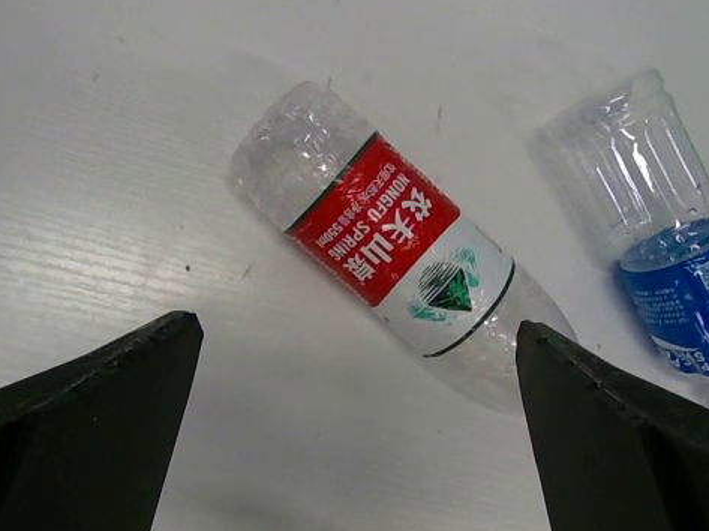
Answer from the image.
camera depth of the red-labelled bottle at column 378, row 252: 245 millimeters
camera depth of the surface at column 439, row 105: 322 millimeters
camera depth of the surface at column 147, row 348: 121 millimeters
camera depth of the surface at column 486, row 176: 326 millimeters
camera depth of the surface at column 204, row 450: 274 millimeters
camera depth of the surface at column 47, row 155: 267 millimeters
